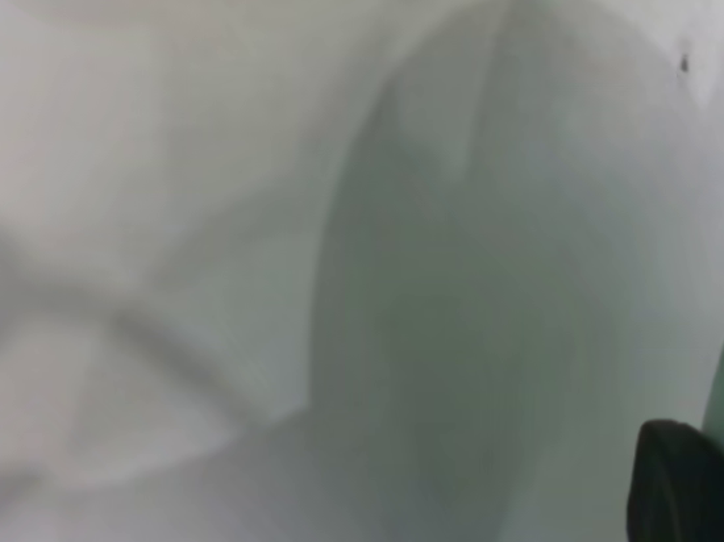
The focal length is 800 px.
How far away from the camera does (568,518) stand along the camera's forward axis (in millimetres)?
207

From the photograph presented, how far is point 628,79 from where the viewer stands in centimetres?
23.3

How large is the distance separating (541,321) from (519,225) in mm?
25

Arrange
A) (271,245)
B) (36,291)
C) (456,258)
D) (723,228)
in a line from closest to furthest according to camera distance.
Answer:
(36,291), (271,245), (456,258), (723,228)

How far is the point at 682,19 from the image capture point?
10.06 inches

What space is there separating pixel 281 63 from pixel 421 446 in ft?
0.278

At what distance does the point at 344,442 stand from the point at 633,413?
0.349 ft

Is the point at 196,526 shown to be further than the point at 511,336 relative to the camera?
No

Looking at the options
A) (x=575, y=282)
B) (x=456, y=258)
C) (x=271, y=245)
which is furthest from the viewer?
(x=575, y=282)

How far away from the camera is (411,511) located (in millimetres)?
172

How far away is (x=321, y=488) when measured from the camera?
15.7 cm

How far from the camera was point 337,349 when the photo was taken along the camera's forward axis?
6.30 inches

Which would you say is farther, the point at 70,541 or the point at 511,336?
the point at 511,336

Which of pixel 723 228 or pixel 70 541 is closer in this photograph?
pixel 70 541

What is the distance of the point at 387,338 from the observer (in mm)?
169

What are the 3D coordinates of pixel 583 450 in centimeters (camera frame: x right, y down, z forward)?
(5.9, 4.8, 21.3)

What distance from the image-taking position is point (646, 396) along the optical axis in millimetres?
233

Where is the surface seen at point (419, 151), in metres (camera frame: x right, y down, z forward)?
(0.012, -0.026, 0.176)

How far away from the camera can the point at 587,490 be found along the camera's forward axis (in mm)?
213

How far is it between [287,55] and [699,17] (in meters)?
0.170

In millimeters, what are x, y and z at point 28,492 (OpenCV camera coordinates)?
(-49, 33, 121)

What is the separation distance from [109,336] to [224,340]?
0.066 ft

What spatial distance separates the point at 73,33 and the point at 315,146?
0.048m
